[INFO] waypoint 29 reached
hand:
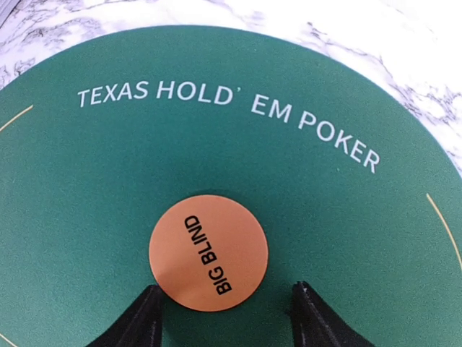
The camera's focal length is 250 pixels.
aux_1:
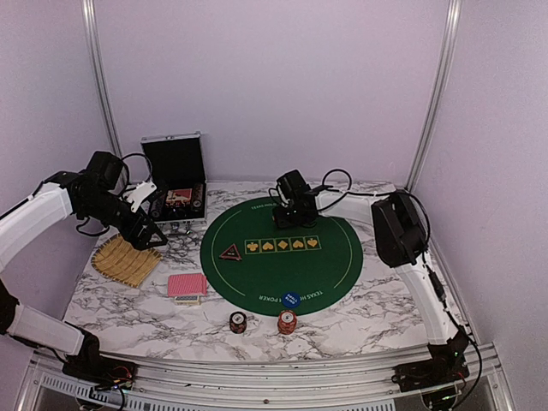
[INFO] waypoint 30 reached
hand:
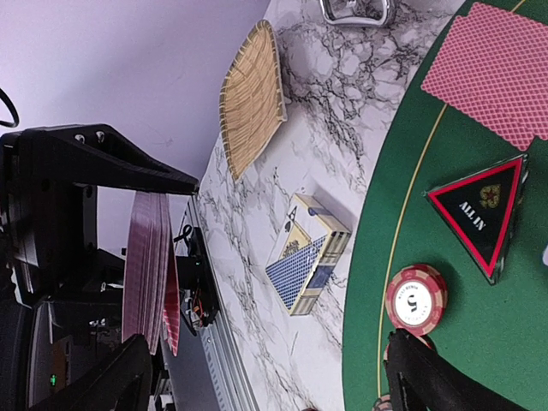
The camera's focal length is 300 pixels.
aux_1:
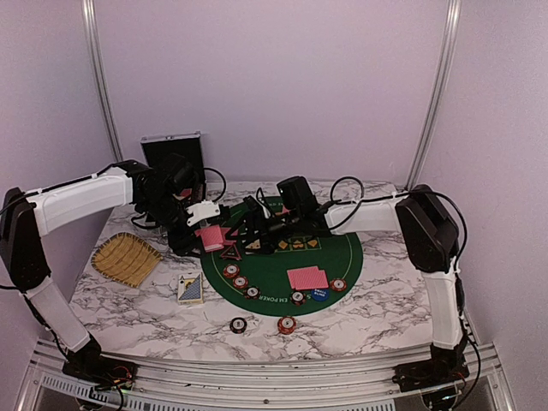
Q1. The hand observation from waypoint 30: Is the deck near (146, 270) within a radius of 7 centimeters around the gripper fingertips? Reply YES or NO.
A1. YES.

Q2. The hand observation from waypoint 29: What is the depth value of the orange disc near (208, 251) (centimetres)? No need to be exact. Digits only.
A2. 10

